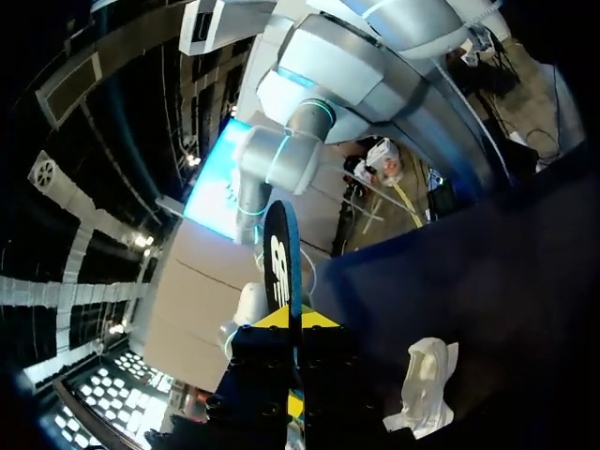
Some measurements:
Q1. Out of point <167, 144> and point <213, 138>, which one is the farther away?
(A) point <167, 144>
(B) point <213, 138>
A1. B

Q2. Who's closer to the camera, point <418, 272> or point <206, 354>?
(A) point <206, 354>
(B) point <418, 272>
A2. B

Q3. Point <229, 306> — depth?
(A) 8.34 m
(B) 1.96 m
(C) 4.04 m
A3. B

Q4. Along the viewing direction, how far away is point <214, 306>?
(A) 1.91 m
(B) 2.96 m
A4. A

